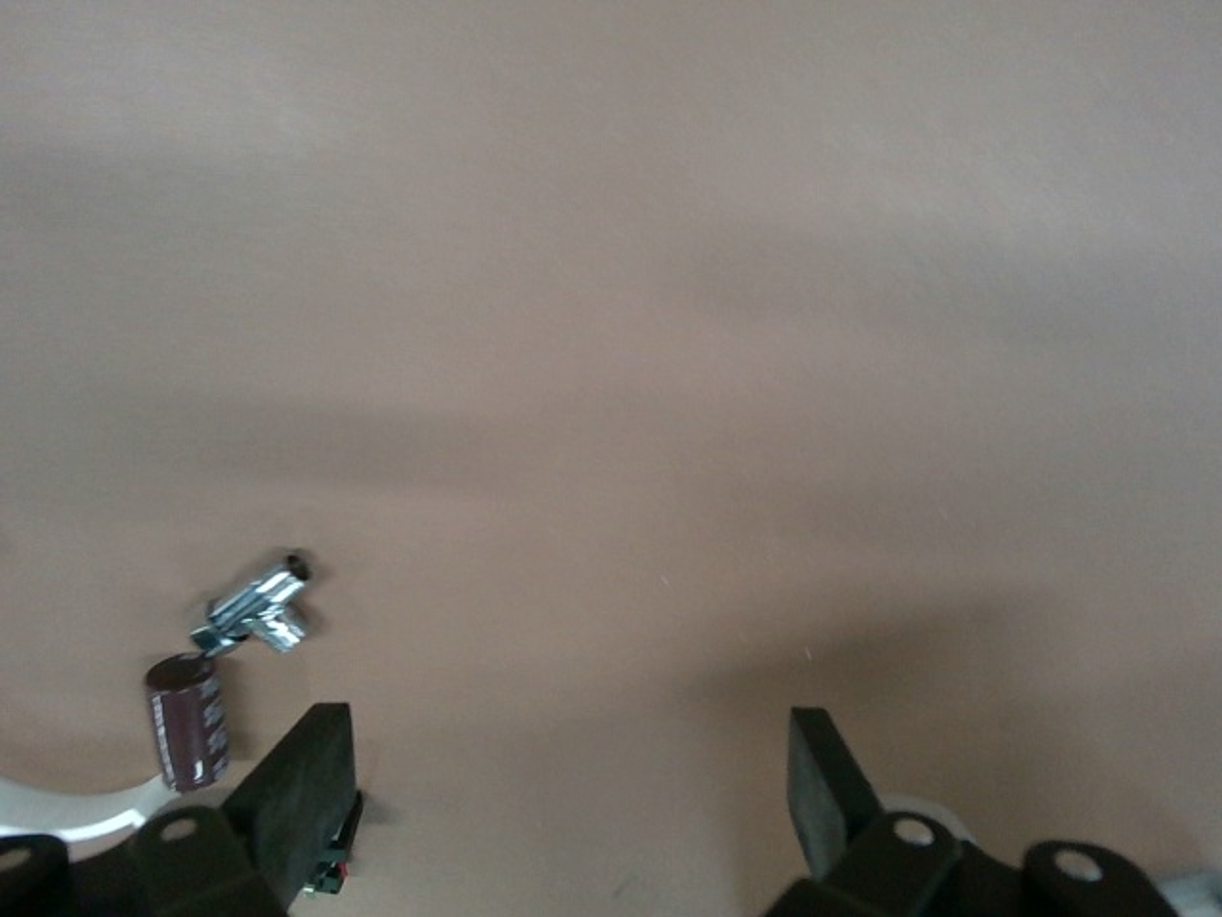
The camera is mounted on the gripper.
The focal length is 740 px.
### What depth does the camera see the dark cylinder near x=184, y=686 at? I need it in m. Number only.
0.345

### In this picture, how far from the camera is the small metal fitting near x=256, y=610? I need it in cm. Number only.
33.5

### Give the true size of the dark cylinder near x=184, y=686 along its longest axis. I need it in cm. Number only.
6.7

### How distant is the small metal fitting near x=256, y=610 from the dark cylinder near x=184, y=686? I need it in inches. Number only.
2.2

